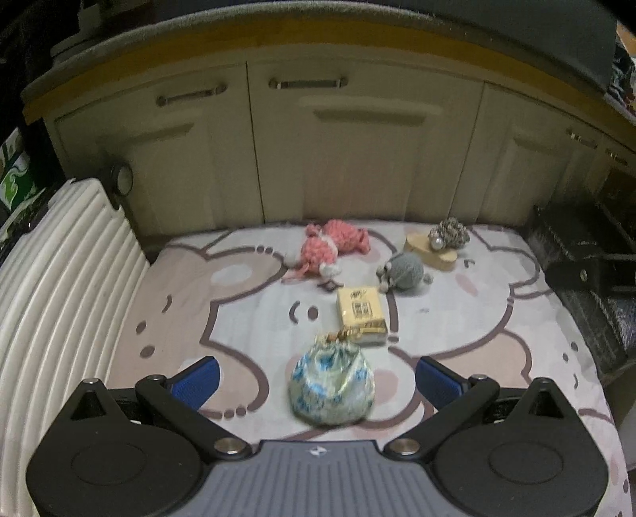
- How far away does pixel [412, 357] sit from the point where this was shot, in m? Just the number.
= 0.327
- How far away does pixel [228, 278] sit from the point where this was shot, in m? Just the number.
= 0.422
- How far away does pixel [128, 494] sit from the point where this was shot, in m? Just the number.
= 0.036
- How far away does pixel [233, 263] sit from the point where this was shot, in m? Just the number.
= 0.441
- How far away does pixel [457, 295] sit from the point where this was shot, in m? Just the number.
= 0.390
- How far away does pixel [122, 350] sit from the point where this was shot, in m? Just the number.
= 0.348
